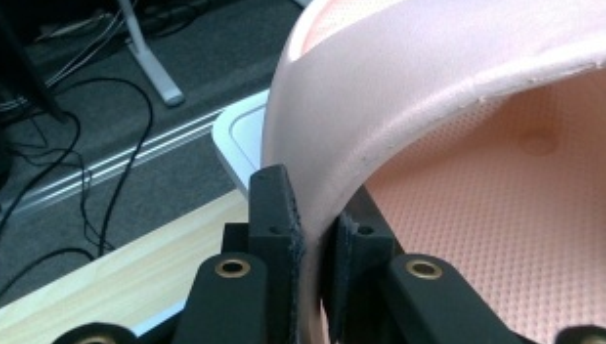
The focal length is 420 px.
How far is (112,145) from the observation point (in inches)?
54.26

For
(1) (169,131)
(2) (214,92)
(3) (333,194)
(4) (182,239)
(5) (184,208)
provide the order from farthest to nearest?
(2) (214,92) > (1) (169,131) > (5) (184,208) > (4) (182,239) > (3) (333,194)

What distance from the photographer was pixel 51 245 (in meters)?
1.149

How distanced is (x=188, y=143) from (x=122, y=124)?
276mm

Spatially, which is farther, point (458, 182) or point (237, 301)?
point (458, 182)

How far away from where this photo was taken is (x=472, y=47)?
0.084 metres

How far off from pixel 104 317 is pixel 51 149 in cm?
124.3

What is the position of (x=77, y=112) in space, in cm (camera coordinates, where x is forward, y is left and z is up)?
(148.3, 83.3, 22.0)

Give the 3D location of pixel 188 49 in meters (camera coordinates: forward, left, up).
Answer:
(1.692, 0.470, 0.500)

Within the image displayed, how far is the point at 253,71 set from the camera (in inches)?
62.55

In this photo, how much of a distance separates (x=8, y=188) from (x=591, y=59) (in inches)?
61.26

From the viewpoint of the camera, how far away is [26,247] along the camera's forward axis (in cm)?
114.2

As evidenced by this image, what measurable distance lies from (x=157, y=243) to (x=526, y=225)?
32.1 centimetres

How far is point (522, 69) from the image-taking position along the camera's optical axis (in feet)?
0.251

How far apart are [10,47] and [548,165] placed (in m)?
1.305

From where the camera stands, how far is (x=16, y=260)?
111.7 centimetres

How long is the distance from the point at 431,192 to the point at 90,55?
1820mm

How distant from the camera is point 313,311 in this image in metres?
0.089

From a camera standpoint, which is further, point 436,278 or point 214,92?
point 214,92

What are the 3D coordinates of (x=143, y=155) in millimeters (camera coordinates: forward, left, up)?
(1347, 525, 55)

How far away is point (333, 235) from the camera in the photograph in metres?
0.087

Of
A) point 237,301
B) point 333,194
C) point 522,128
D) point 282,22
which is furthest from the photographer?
point 282,22

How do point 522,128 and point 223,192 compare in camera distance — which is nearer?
point 522,128
